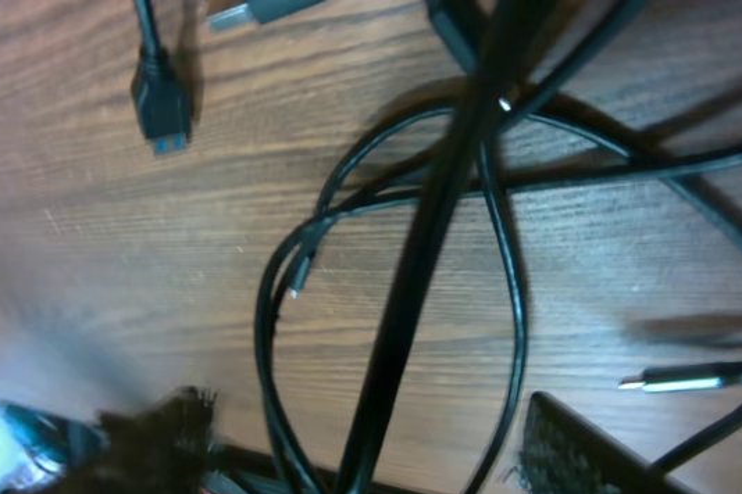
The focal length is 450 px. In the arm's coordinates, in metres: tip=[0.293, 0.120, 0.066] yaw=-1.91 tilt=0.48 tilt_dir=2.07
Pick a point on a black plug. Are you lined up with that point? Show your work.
Black plug: at (160, 92)
Going straight down, the gripper lands at: (453, 200)
Error right in the picture ≈ -0.096 m
Error up in the picture ≈ 0.026 m
Picture right, in the arm's axes = (cos(yaw), sin(yaw)) = (cos(-1.91), sin(-1.91)) = (-0.333, -0.943)
Picture up, in the arm's axes = (-sin(yaw), cos(yaw)) = (0.943, -0.333)
Move = error right · picture right + error up · picture up = -0.096 · (-0.333, -0.943) + 0.026 · (0.943, -0.333) = (0.056, 0.082) m
Goal = tip + move = (0.293, 0.120) + (0.056, 0.082) = (0.349, 0.202) m
Distance to move = √(0.056² + 0.082²) = 0.099 m
Lined up (within 0.02 m)? 0.099 ≥ 0.02, so no
